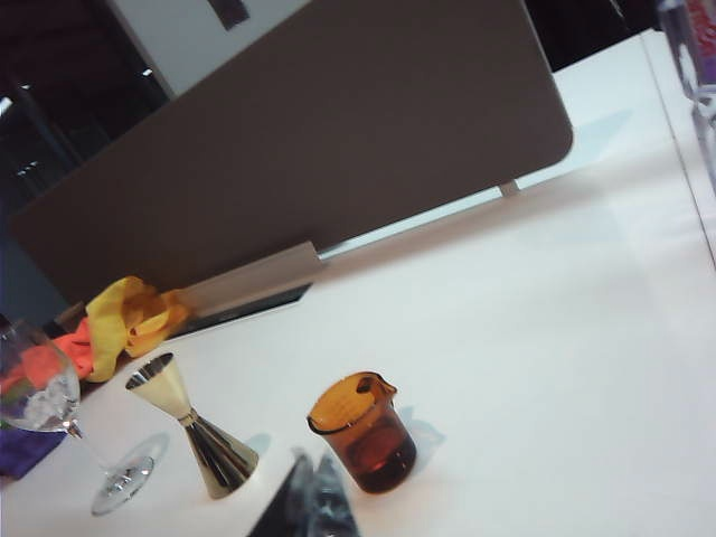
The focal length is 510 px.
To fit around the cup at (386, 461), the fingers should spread 5 cm.
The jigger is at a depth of 44 cm.
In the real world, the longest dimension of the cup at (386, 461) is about 8 cm.
